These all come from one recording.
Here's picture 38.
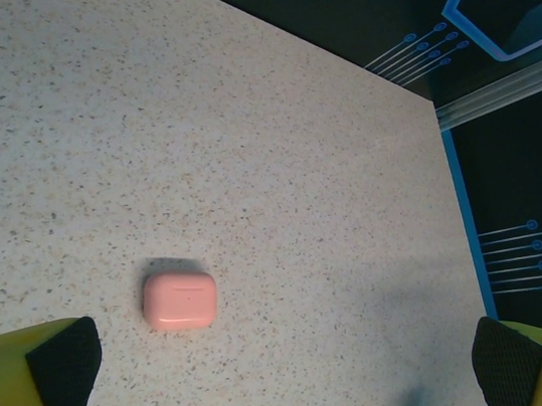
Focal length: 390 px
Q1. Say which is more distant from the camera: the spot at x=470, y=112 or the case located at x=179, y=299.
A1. The spot at x=470, y=112

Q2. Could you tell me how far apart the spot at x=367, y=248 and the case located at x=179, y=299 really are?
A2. Roughly 28.0 cm

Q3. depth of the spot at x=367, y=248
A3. Roughly 50.2 cm

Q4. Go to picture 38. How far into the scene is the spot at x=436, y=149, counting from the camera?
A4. Roughly 72.4 cm

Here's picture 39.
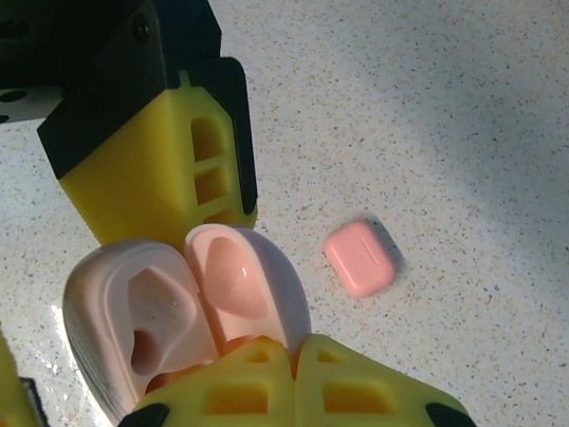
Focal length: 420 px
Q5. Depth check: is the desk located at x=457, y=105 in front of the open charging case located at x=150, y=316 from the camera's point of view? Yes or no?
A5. No

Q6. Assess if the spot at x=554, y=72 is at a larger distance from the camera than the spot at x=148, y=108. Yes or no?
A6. Yes

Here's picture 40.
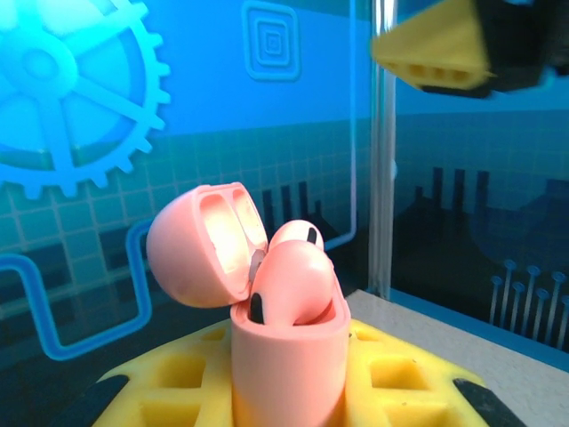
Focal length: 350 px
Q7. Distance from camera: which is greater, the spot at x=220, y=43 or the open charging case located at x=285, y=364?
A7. The spot at x=220, y=43

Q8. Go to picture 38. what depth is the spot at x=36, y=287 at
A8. Roughly 26.2 cm

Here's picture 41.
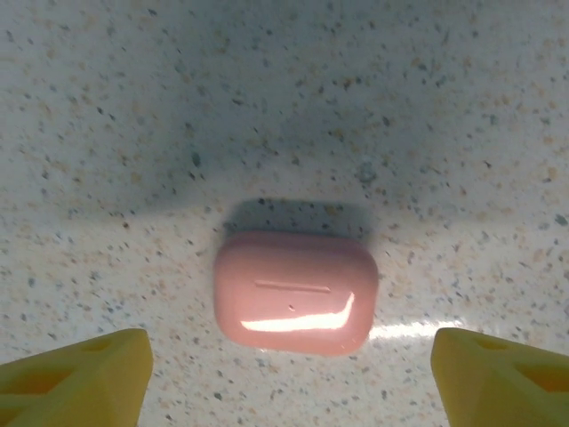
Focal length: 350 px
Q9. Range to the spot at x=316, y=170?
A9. Roughly 13.0 cm

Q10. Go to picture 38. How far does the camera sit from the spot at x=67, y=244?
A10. Roughly 28.1 cm

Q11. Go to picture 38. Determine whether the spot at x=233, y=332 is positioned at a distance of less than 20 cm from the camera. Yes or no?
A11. No

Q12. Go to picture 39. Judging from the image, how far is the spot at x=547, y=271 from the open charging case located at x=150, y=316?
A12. Roughly 35.0 cm

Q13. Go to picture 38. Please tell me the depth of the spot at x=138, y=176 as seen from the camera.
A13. Roughly 32.9 cm

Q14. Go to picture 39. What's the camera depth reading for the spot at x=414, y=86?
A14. Roughly 39.3 cm

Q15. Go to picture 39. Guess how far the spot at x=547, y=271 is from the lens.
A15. Roughly 33.5 cm

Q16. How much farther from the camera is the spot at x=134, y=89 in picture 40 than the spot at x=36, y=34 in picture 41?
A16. 30.9 cm

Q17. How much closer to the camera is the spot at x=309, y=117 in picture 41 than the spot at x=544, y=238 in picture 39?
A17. 21.7 cm

